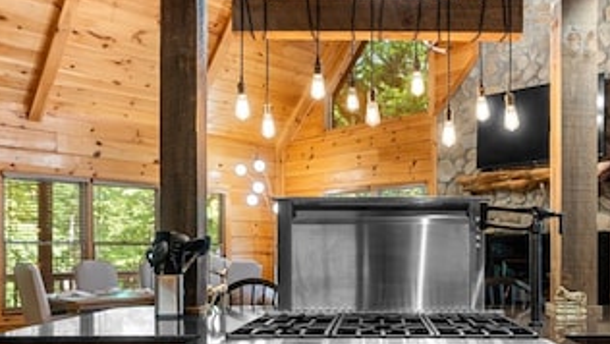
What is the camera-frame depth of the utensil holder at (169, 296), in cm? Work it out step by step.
Edges: (170, 274), (170, 317)
True size across the line of sight ≈ 16.4 cm
Apparent size = 317 − 274 = 43 px
Focal length ≈ 620 px
Distance = focal length × true size ÷ apparent size = 620 × 16.4 ÷ 43 = 236.5 cm
